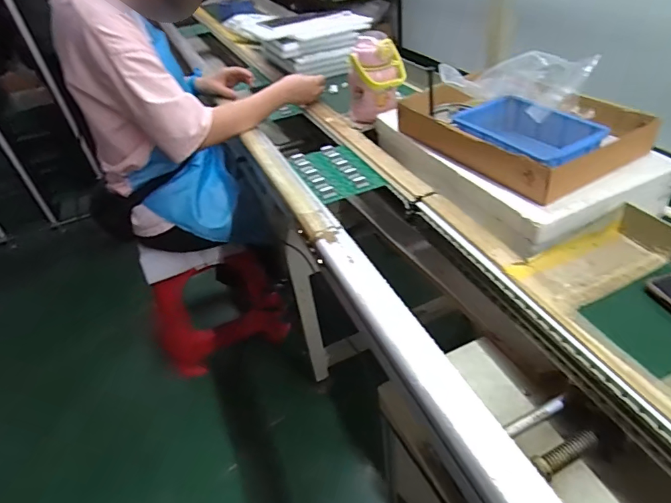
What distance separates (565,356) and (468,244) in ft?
0.634

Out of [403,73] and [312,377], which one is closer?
[403,73]

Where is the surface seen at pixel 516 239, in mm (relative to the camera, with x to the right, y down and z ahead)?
(254, -16, 607)

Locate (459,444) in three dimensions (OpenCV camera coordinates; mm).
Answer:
(111, 172, 387)

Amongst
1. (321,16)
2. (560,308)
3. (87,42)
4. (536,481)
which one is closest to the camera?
(536,481)

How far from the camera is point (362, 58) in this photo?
88.6 centimetres

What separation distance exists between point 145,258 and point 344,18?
0.863m

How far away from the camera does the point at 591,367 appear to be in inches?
17.46

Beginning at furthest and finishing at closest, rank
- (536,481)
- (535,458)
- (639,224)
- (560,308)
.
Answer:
(639,224) → (560,308) → (535,458) → (536,481)

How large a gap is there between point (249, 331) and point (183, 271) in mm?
306

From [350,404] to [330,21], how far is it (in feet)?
3.567

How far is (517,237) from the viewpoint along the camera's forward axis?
60.4 cm

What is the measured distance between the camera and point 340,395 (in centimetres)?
127.3

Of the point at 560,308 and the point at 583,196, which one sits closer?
the point at 560,308

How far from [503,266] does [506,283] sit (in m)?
0.023

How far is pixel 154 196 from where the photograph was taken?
108.5cm

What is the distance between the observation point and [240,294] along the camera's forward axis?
157.3 cm

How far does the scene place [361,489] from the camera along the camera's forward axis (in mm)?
1159

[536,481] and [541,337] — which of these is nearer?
[536,481]

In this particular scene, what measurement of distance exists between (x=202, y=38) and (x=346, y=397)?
196.9cm

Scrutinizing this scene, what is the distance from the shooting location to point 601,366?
435 mm

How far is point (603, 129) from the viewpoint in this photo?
2.003 ft

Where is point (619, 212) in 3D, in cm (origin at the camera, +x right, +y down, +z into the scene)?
(39.1, -5.3, 58.7)
